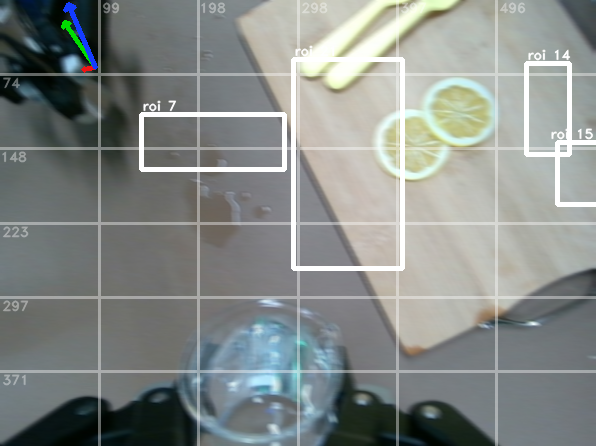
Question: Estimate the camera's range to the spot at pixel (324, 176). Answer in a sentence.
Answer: The camera is separated from the spot at pixel (324, 176) by 31.5 cm.

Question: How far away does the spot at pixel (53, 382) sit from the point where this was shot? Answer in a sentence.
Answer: The spot at pixel (53, 382) has a depth from the camera of 34.4 cm.

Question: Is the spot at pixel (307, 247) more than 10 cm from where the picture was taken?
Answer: yes

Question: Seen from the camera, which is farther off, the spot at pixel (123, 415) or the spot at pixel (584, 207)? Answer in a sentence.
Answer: Comparing how far the spot at pixel (123, 415) and the spot at pixel (584, 207) are from the camera, the farther is the spot at pixel (584, 207).

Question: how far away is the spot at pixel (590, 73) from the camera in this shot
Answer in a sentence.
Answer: The spot at pixel (590, 73) appears at a camera distance of 29.5 cm.

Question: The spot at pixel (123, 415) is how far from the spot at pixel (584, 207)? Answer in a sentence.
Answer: Taking depth into account, the spot at pixel (584, 207) and the spot at pixel (123, 415) are 32.3 cm apart.

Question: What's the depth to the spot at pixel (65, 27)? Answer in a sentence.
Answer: The z-distance from the camera to the spot at pixel (65, 27) is 29.4 cm.

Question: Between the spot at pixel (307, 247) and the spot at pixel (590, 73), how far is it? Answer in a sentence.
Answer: distance from the spot at pixel (590, 73) to the spot at pixel (307, 247) is roughly 26.1 cm

